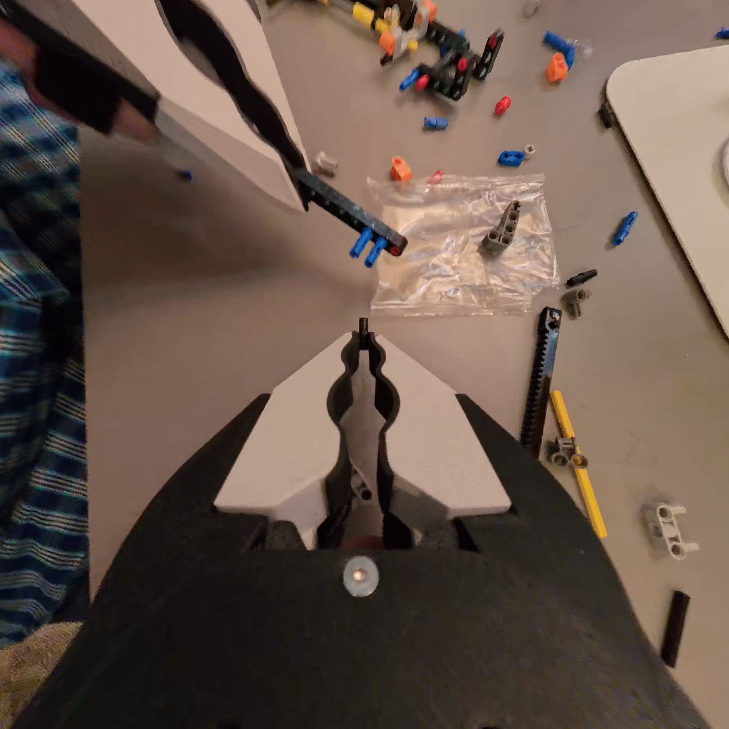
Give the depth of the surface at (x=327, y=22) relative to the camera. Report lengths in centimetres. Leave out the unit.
22.7
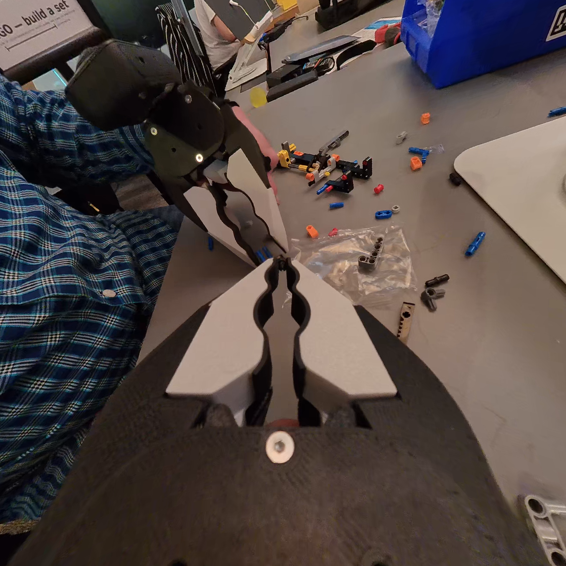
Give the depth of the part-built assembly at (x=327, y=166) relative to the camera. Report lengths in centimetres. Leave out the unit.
31.4
